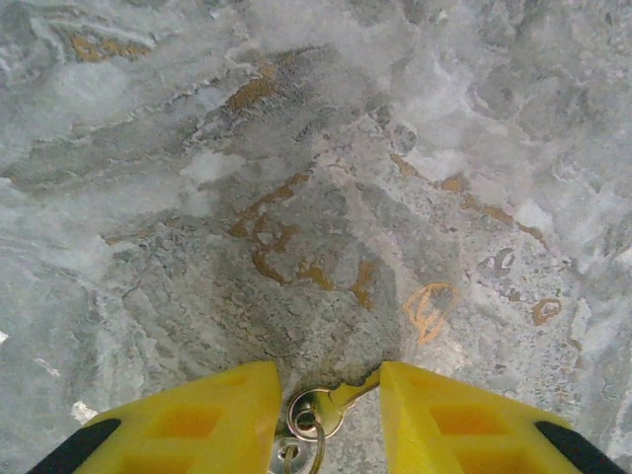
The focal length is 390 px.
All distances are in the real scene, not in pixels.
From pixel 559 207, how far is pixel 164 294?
97mm

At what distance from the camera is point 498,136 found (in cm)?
8.9

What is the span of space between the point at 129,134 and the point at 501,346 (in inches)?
4.05

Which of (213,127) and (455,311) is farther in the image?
(455,311)

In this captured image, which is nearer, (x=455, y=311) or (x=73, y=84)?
(x=73, y=84)

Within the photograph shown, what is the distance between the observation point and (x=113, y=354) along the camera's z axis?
0.277 ft

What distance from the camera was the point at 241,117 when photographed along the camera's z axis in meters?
0.077

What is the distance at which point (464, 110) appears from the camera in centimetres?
8.6

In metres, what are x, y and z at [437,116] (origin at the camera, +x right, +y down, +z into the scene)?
(0.026, -0.027, 0.085)

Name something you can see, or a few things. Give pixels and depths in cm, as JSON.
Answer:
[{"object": "small brass key", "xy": [347, 390], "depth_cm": 9.8}]

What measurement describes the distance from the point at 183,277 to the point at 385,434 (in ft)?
0.181

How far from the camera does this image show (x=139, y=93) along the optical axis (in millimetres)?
73

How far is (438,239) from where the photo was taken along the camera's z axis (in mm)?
92

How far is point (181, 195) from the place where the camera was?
0.259 feet

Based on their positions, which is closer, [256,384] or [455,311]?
[256,384]

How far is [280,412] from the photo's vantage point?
9.6 cm

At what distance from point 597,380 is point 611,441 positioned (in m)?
0.025

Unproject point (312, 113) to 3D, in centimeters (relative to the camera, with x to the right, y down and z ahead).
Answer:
(-0.2, -2.6, 8.0)
